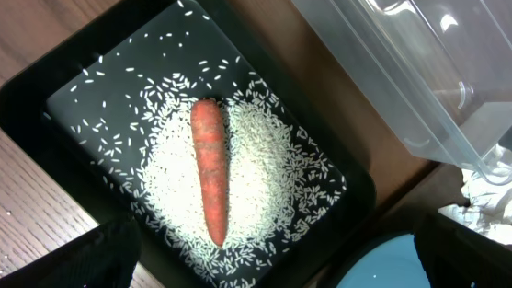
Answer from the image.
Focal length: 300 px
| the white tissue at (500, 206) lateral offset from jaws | right: 25.6 cm |
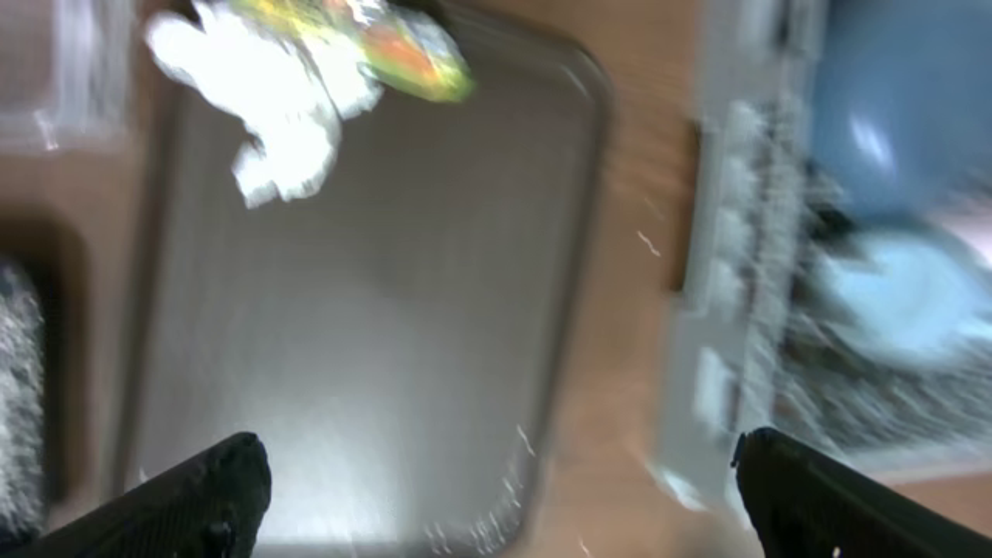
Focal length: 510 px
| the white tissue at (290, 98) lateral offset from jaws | left: 12.9 cm |
